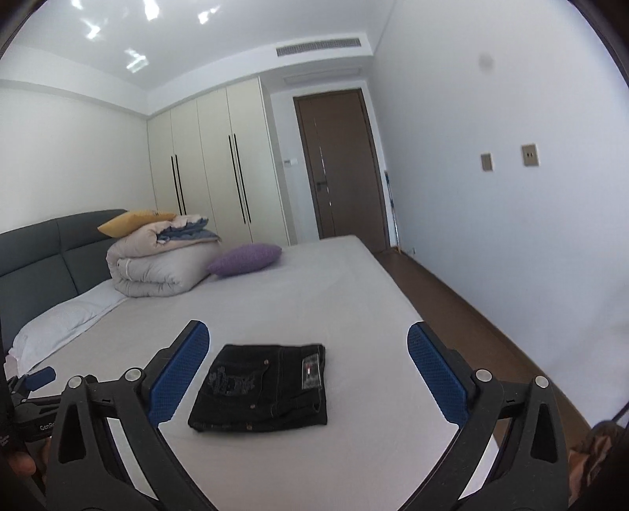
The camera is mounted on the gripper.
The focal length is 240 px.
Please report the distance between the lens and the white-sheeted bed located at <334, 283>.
About 3.1 feet

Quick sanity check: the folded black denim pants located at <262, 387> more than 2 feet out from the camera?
No

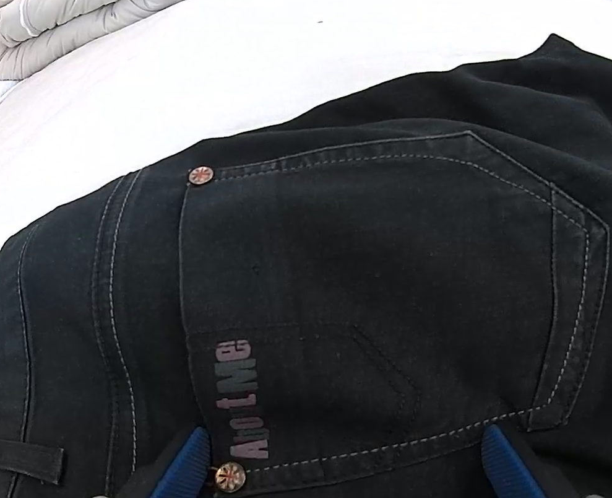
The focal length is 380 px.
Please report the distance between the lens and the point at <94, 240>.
About 0.5 feet

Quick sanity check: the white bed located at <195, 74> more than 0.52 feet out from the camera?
Yes

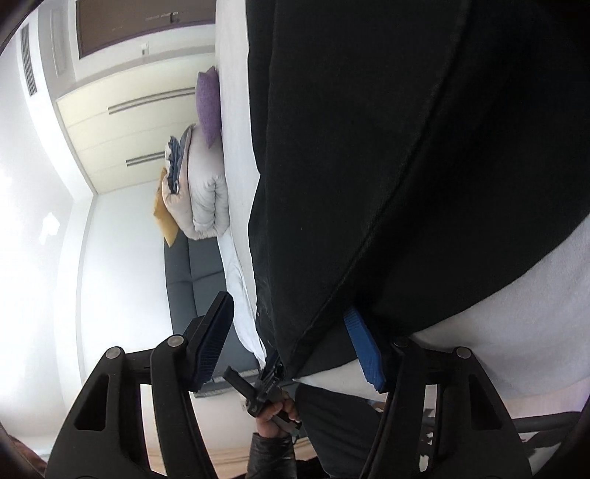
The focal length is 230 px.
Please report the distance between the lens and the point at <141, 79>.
About 4.7 feet

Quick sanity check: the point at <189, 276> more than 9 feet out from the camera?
No

